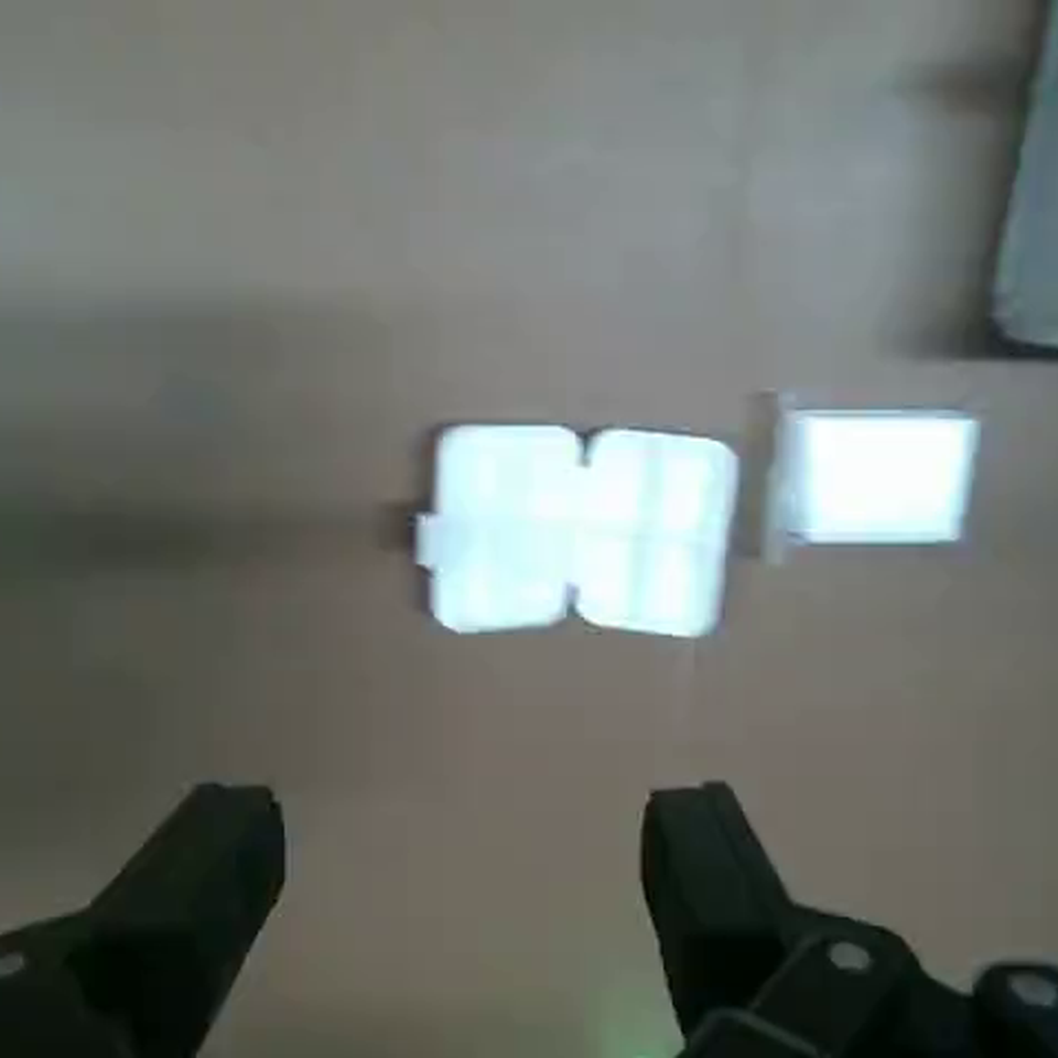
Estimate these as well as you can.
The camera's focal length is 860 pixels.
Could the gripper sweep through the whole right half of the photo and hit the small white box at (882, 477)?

yes

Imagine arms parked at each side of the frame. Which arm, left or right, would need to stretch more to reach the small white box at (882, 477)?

left

